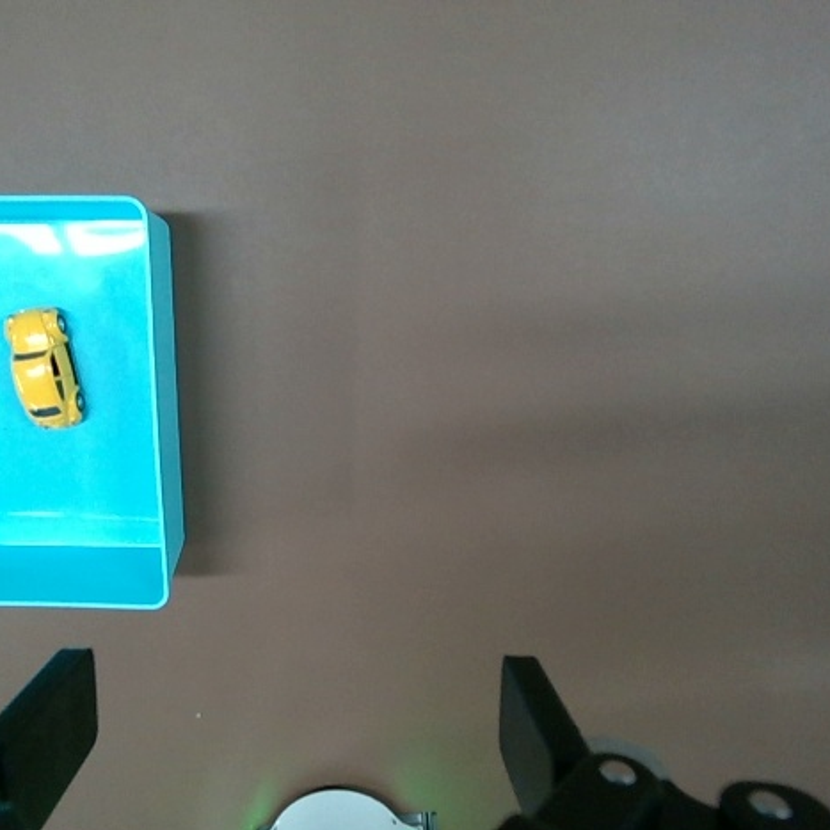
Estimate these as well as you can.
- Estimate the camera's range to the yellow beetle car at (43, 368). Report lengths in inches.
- About 22.9 inches.
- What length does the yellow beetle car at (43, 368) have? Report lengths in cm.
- About 10.3 centimetres.
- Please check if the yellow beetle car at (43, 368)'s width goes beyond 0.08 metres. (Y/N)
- N.
